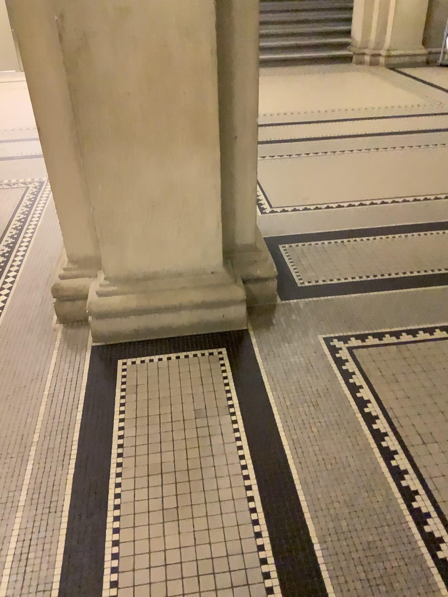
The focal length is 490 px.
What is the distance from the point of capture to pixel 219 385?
2029 mm

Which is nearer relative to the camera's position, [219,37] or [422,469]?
[422,469]

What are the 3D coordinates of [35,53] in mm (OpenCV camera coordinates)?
(-708, -898, 1863)

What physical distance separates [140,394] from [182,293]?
0.49 meters

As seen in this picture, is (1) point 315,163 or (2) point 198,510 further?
(1) point 315,163

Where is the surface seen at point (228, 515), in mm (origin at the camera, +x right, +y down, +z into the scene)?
(17, 690, 1528)

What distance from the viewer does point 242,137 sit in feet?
6.98

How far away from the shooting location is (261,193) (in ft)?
12.1

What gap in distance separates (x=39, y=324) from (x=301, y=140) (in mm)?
3340

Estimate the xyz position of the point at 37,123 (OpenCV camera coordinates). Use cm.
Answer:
(-76, -69, 202)

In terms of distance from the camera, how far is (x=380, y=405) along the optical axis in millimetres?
1898

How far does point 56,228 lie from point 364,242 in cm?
204

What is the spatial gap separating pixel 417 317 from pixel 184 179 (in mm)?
1284

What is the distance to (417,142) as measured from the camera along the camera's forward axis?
15.5 feet

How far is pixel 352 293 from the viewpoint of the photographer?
2555 mm

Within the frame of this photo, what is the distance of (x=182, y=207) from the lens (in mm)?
2070

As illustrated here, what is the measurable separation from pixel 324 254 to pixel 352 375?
1064 mm

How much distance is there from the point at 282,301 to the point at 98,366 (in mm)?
963

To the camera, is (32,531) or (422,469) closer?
(32,531)

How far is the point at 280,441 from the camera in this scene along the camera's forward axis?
176 centimetres

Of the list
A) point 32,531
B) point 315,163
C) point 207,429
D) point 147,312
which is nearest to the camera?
point 32,531

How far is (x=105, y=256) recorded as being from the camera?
215cm

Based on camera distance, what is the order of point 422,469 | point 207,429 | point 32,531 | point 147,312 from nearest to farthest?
point 32,531 < point 422,469 < point 207,429 < point 147,312
